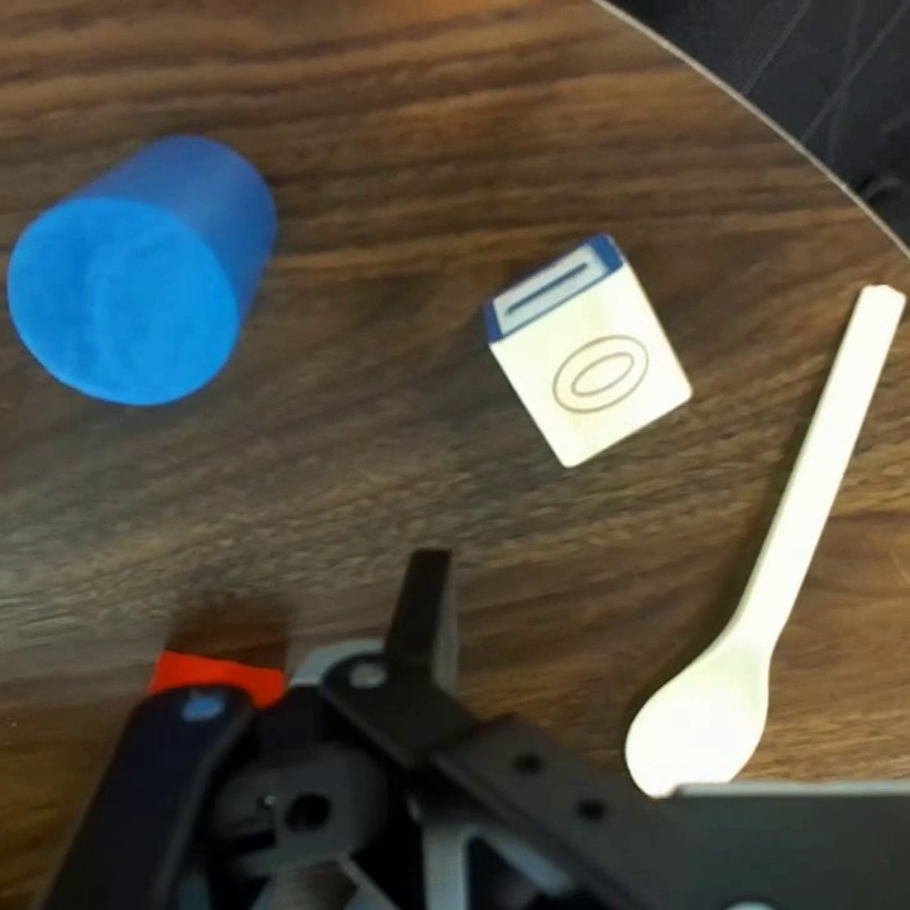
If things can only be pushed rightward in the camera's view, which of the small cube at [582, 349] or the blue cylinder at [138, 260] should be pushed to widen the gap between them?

The small cube

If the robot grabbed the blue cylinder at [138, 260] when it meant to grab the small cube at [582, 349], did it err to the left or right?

Left

